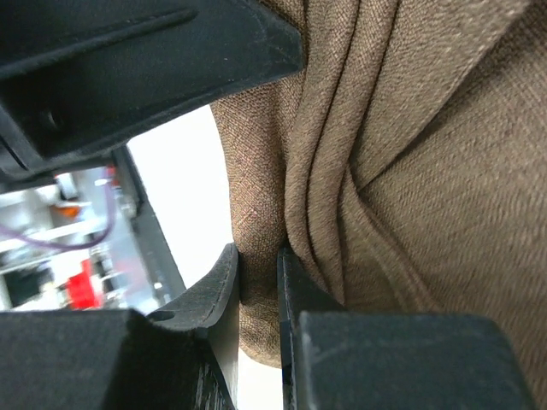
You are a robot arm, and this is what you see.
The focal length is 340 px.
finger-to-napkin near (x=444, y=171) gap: 8.4 cm
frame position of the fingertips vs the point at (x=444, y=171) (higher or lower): lower
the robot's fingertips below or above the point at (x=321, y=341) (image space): above
